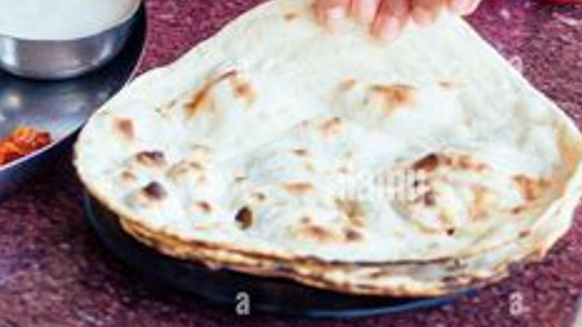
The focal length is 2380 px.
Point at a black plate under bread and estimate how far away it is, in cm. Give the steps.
Position in the image: (241, 280)
Opposite edges: (91, 225), (460, 295)
Size in the image = sqrt((460 - 91)**2 + (295 - 225)**2) = 376 px
Real size ~ 17.1 cm
Distance from the camera = focal length * real size / size in the image = 2380 * 17.1 / 376 = 108.2 cm
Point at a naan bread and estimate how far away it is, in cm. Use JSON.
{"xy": [340, 153], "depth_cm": 115.8}
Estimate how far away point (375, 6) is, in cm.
123.3
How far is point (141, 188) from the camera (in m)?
1.11
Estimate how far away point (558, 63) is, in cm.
130.6
